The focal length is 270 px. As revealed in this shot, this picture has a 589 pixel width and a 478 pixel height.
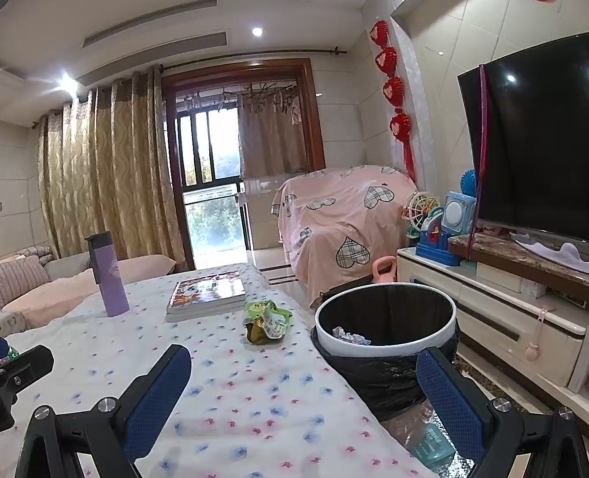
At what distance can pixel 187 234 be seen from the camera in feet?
8.103

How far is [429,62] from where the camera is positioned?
4.314ft

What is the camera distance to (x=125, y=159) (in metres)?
2.102

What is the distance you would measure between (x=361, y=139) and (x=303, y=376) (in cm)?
259.0

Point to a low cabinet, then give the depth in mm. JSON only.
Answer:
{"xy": [516, 319], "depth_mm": 634}

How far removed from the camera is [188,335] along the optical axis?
0.409 meters

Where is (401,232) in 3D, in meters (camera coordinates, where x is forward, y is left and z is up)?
(1.551, -0.643, 0.051)

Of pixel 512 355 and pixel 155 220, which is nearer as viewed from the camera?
pixel 512 355

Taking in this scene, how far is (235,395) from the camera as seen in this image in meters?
0.253

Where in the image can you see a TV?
(561, 142)

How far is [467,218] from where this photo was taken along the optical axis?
1.105 meters

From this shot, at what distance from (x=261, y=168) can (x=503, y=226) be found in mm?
3235

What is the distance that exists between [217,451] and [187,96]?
339.3 cm

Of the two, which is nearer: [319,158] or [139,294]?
[139,294]

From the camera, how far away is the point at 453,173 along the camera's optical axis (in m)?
1.393

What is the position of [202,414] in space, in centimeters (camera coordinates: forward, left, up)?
(22.1, 9.6, -17.5)

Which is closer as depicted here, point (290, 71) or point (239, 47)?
point (239, 47)

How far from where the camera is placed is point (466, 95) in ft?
3.006

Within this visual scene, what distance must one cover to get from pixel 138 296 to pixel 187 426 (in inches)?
21.29

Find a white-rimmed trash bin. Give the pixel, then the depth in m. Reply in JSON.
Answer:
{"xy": [384, 319], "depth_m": 0.444}
